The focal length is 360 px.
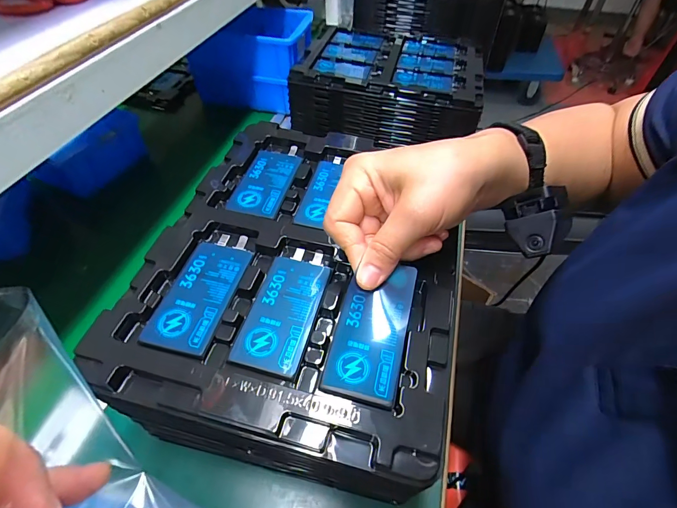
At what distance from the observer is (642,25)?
1.99 meters

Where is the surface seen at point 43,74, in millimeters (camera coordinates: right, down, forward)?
(-204, -124, 250)

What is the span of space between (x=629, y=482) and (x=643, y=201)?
0.561ft

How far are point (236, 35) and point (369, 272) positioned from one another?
1.605 feet

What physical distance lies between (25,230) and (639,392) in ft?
1.93

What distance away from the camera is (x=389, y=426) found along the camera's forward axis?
7.49 inches

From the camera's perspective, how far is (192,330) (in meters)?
0.23

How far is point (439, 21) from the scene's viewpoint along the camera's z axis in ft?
2.24

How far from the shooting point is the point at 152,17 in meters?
0.33

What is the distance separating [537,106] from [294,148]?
2.25 metres

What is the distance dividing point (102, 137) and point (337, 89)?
321 millimetres

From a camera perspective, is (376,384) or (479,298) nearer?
(376,384)

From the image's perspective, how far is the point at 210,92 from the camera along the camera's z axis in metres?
0.62

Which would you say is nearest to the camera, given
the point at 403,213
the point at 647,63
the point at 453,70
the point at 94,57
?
the point at 403,213

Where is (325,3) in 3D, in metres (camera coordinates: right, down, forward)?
(-0.031, -0.604, 0.868)

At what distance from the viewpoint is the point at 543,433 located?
0.23 meters

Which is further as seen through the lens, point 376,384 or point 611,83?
point 611,83

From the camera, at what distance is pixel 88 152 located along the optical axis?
0.47 m

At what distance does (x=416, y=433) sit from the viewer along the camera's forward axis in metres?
0.19

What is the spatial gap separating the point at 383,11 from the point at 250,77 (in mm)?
303

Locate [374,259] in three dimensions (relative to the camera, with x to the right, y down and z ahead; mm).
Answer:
(22, 3, 220)

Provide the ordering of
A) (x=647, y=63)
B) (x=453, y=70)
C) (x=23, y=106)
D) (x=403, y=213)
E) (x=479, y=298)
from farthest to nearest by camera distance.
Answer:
(x=647, y=63) → (x=479, y=298) → (x=453, y=70) → (x=23, y=106) → (x=403, y=213)
